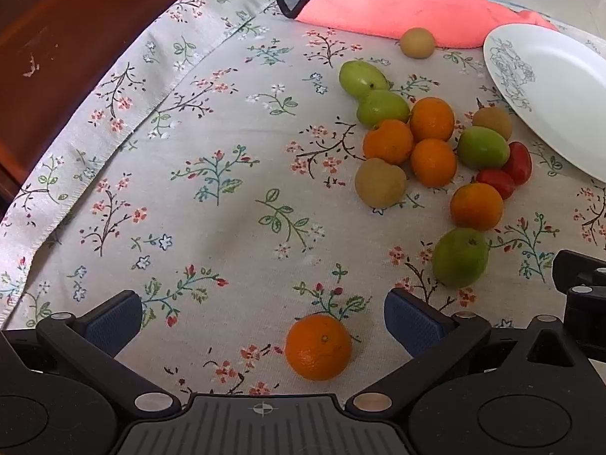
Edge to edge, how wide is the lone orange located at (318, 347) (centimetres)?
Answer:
Approximately 3.1 centimetres.
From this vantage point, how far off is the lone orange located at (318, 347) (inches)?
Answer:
It's about 6.1 inches away.
